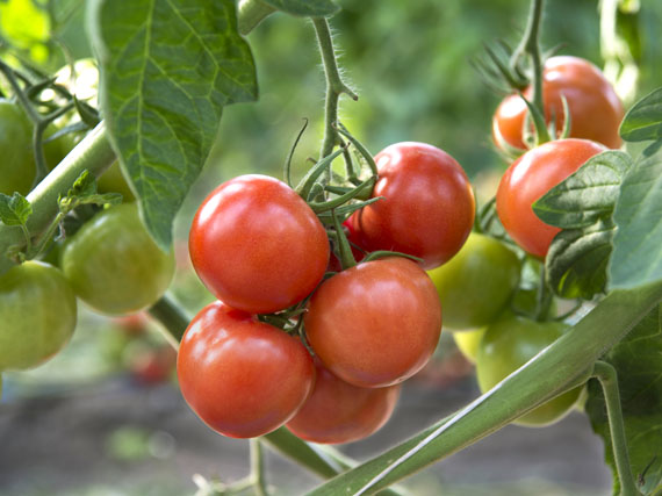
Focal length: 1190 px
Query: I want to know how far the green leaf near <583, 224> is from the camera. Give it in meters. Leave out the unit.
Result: 0.52
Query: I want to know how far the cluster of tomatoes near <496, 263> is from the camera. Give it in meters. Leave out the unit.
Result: 0.66
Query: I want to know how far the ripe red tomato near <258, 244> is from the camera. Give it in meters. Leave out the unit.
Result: 0.51
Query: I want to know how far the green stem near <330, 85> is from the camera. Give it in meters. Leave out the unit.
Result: 0.56
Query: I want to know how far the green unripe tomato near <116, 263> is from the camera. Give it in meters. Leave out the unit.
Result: 0.62
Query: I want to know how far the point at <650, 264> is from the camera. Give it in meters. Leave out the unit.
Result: 0.43
